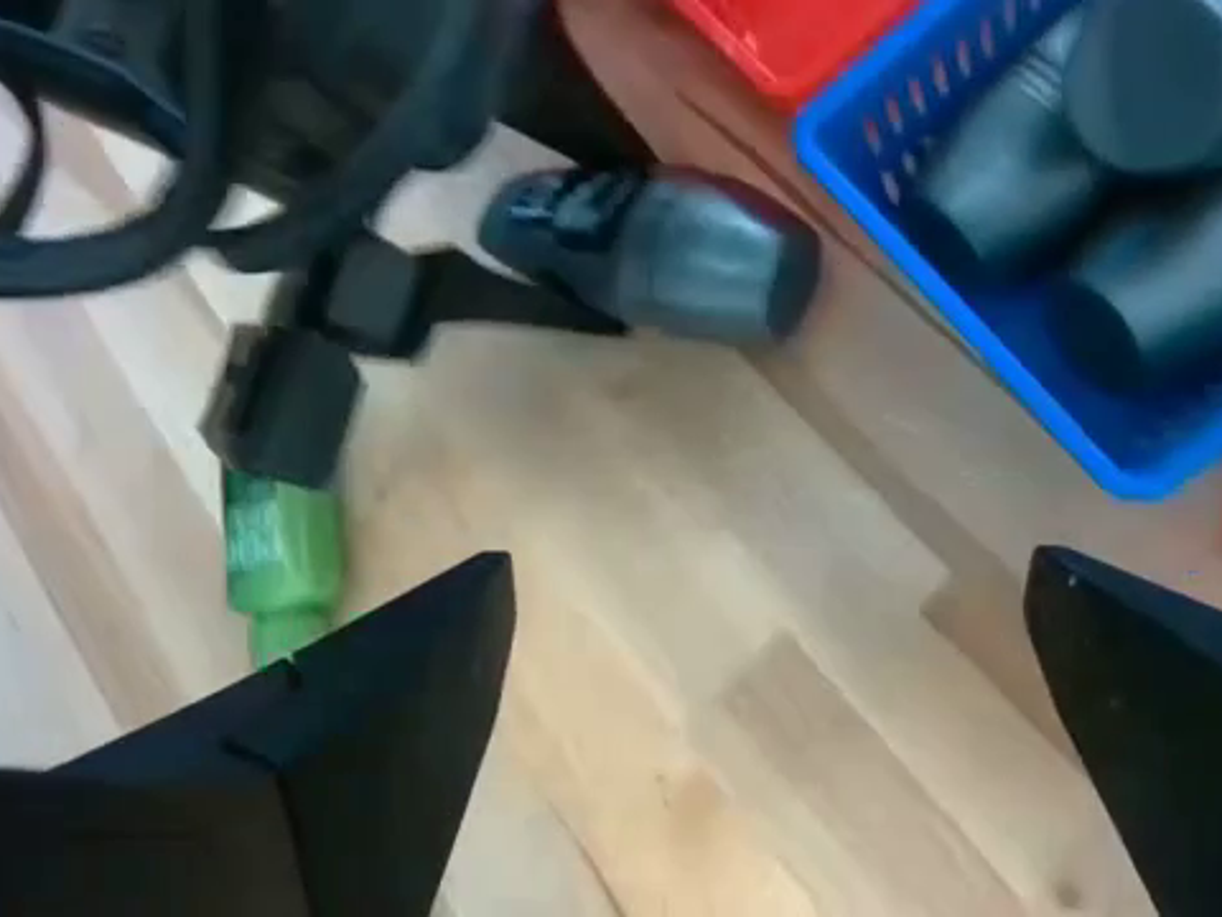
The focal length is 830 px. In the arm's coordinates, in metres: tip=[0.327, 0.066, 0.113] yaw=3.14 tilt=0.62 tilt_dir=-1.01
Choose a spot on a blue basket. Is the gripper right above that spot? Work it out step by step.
Blue basket: at (1149, 436)
Where the gripper would land: (912, 593)
Gap right in the picture ≈ 0.055 m
Gap up in the picture ≈ 0.032 m
Picture right, in the arm's axes = (cos(yaw), sin(yaw)) = (cos(3.14), sin(3.14)) = (-1.000, 0.002)
Picture up, in the arm's axes = (-sin(yaw), cos(yaw)) = (-0.002, -1.000)
Move = gap right * picture right + gap up * picture up = 0.055 * (-1.000, 0.002) + 0.032 * (-0.002, -1.000) = (-0.055, -0.032) m
Goal = tip + move = (0.327, 0.066) + (-0.055, -0.032) = (0.272, 0.034) m
Distance to move = sqrt((-0.055)^2 + (-0.032)^2) = 0.064 m
Lined up (within 0.02 m)? 0.064 >= 0.02, so no
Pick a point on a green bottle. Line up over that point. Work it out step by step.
Green bottle: at (283, 520)
Where the gripper would land: (912, 593)
Gap right in the picture ≈ -0.189 m
Gap up in the picture ≈ 0.022 m
Picture right, in the arm's axes = (cos(yaw), sin(yaw)) = (cos(3.14), sin(3.14)) = (-1.000, 0.002)
Picture up, in the arm's axes = (-sin(yaw), cos(yaw)) = (-0.002, -1.000)
Move = gap right * picture right + gap up * picture up = -0.189 * (-1.000, 0.002) + 0.022 * (-0.002, -1.000) = (0.189, -0.022) m
Goal = tip + move = (0.327, 0.066) + (0.189, -0.022) = (0.516, 0.044) m
Distance to move = sqrt(0.189^2 + (-0.022)^2) = 0.190 m
Lined up already (within 0.02 m)? 0.190 >= 0.02, so no
